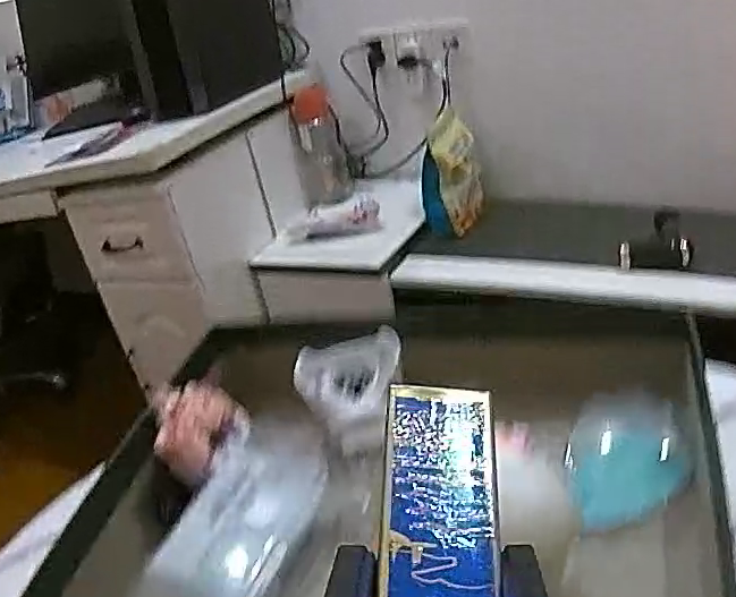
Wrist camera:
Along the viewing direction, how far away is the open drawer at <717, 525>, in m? roughly 0.2 m
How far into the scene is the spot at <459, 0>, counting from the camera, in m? roughly 1.3 m
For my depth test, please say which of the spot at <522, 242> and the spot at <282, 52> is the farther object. the spot at <282, 52>
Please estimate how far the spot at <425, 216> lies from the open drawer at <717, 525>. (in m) roughly 1.2 m
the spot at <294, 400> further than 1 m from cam no
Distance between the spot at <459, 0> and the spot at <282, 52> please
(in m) roughly 0.4 m
